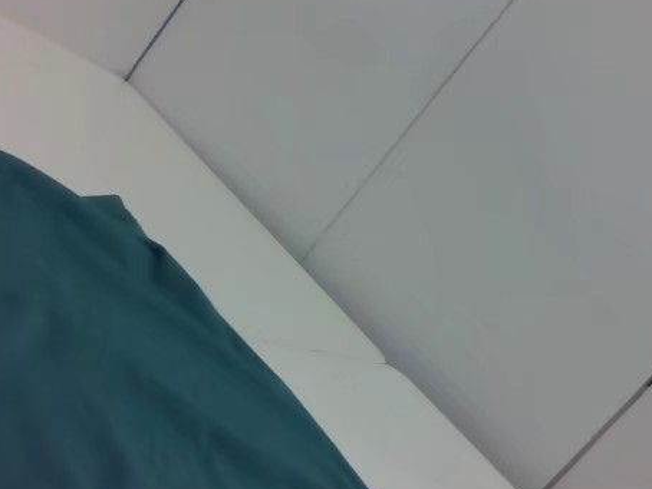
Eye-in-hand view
What is the depth value of the spot at pixel (424, 268)? I need it in millimetres. Answer: 998 millimetres.
What's the difference between how far the spot at pixel (185, 144) is and how far the spot at pixel (15, 343) is from the camera? I need it in millimetres. Answer: 721 millimetres.
Quick one: depth of the spot at pixel (66, 273)? I need it in millimetres. Answer: 560 millimetres.
What is the distance between the camera and the spot at pixel (338, 12)? I need it in millimetres. Answer: 1090 millimetres.
Now find how far the spot at pixel (338, 12) is from the spot at pixel (66, 273). I need it in millimetres. Answer: 639 millimetres.
The spot at pixel (259, 214): more than 820 millimetres from the lens or not? Answer yes or no. Answer: Yes.
